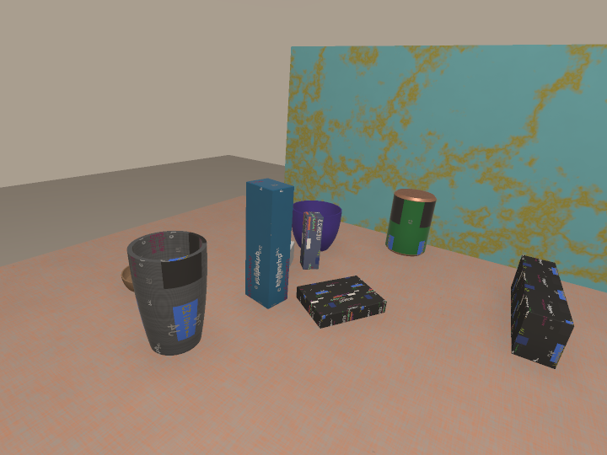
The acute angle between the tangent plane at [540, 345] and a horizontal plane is 90 degrees.
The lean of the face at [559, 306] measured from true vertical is 90 degrees.
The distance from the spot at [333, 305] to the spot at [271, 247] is 0.107 m.
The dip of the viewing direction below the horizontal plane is 21 degrees.
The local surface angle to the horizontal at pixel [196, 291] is 86 degrees.
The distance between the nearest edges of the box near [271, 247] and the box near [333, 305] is 0.013 m.
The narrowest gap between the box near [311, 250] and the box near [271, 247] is 0.078 m.
